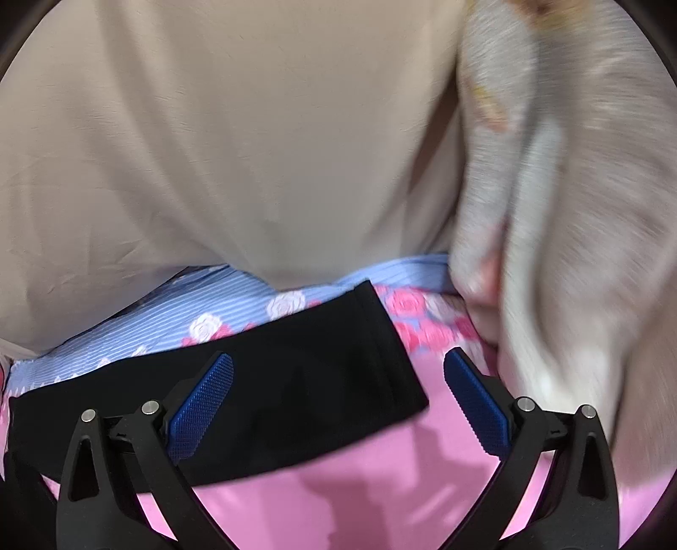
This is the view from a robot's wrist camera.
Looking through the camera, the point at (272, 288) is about 8.6 inches away.
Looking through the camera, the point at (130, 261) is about 8.0 inches away.
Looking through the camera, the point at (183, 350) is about 7.5 inches away.
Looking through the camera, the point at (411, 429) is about 5.0 inches away.
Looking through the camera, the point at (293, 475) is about 4.7 inches away.
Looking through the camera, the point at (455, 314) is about 6.9 inches away.
